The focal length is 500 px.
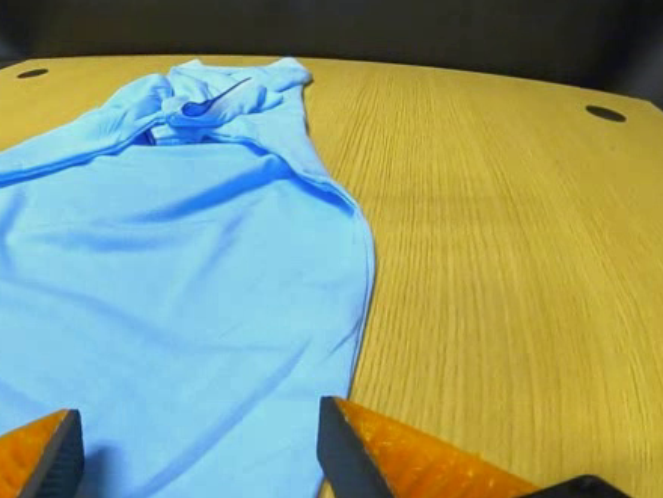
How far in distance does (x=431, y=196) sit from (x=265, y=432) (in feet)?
0.69

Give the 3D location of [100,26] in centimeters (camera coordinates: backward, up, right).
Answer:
(-65.4, 42.2, -36.4)

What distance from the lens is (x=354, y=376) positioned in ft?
0.61

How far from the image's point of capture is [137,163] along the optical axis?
0.33 m

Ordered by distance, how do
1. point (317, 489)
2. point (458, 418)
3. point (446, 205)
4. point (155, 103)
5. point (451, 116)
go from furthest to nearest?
point (451, 116) > point (155, 103) > point (446, 205) > point (458, 418) > point (317, 489)

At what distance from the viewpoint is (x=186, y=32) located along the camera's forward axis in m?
0.67

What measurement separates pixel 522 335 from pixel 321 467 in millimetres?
116

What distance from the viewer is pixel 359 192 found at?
0.32 metres

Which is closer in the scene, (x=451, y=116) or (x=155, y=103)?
(x=155, y=103)

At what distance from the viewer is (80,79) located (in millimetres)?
548

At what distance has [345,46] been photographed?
67.3 cm

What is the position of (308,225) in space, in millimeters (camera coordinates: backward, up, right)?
(-278, 15, -13)

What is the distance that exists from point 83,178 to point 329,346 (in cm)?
22.8

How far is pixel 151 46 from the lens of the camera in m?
0.68

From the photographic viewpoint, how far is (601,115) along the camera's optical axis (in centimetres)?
53.7

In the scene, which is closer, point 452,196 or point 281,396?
point 281,396

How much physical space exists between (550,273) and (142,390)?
0.22 metres

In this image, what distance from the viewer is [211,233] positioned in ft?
0.87

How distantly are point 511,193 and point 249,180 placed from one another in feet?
0.61

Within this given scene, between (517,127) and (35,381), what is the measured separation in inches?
18.57

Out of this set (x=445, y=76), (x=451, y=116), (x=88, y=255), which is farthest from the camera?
(x=445, y=76)

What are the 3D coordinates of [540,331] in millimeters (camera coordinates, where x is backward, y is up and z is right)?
(-214, -45, 102)

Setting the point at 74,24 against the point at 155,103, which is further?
the point at 74,24
